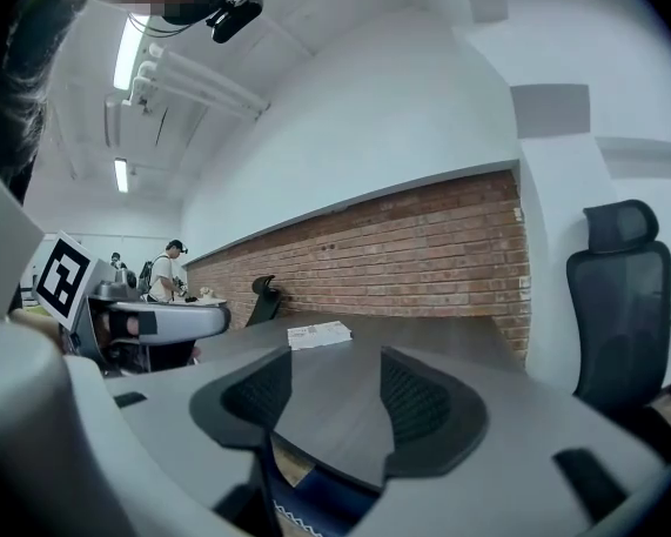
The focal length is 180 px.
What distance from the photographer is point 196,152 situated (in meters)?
2.070

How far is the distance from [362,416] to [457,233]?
808 millimetres

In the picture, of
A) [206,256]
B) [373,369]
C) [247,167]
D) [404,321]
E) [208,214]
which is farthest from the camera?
[206,256]

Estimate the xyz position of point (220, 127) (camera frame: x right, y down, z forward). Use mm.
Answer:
(-1577, -1912, 1739)

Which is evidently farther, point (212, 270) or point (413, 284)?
point (212, 270)

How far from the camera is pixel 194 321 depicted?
0.374 ft

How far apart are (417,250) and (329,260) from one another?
1.779 feet

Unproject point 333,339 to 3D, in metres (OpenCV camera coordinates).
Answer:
(-0.009, 0.281, 0.678)

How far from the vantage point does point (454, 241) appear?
72.9 centimetres

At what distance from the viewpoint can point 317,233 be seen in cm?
117.8

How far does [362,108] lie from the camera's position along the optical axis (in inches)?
31.41

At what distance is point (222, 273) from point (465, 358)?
8.382 feet

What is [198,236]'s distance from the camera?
248.0 cm

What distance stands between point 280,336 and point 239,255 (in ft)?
4.577

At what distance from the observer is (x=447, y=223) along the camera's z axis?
0.741m

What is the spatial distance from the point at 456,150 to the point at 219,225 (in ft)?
7.729

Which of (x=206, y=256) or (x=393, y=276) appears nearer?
(x=393, y=276)

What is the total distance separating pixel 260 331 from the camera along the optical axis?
85.6cm

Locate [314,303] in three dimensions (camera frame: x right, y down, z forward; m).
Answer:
(-0.148, 0.248, 1.224)

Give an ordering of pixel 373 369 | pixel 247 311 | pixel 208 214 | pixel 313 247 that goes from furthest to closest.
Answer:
pixel 208 214, pixel 247 311, pixel 313 247, pixel 373 369

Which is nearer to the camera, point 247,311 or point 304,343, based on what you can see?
point 304,343

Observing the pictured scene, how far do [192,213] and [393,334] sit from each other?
3912 mm

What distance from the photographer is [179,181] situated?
8.793ft
